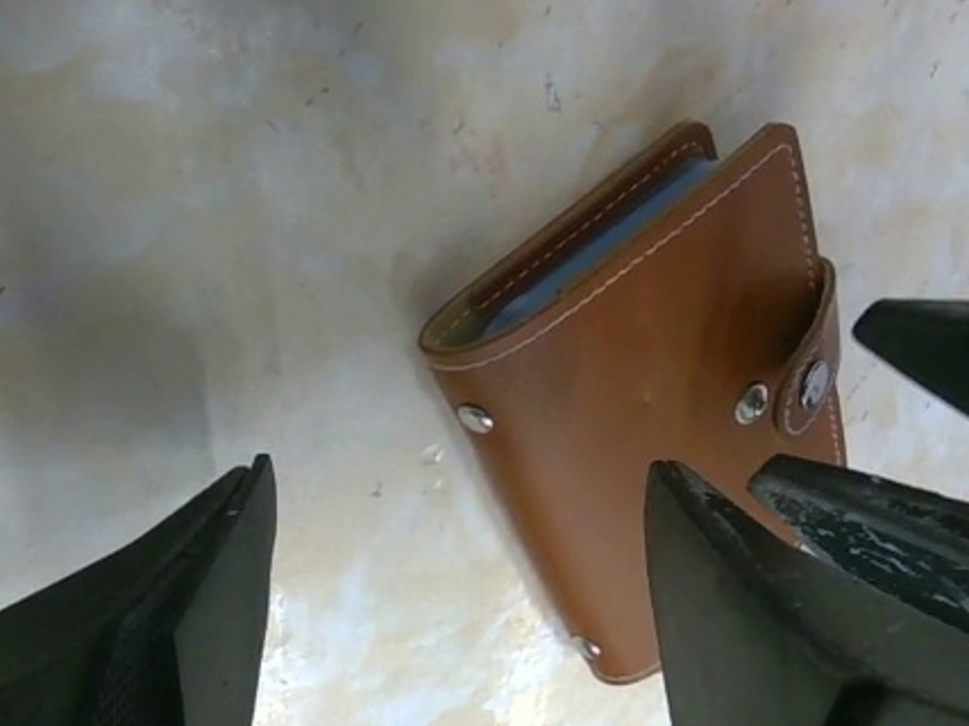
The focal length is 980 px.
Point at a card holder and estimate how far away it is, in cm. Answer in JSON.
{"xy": [632, 348], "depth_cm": 17.4}
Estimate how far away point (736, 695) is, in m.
0.098
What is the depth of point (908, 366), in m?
0.196
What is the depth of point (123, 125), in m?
0.130
